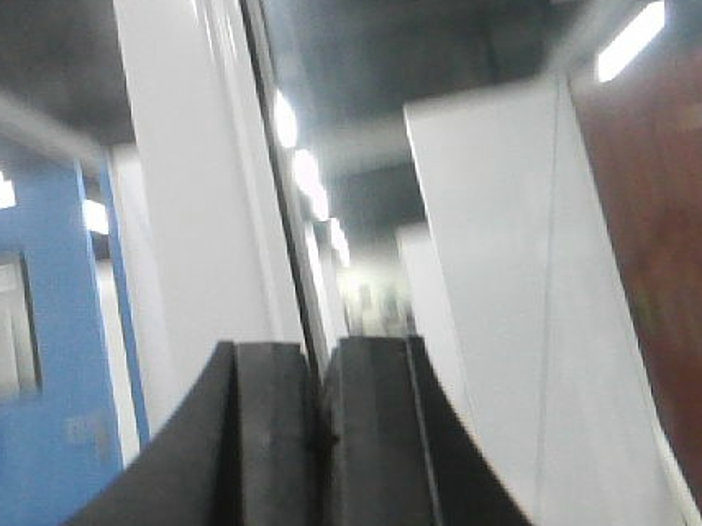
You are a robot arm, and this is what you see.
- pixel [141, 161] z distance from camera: 47 cm
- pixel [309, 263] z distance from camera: 50 cm
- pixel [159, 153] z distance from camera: 47 cm
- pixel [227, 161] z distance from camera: 47 cm
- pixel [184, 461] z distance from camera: 9 cm
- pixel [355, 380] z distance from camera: 10 cm
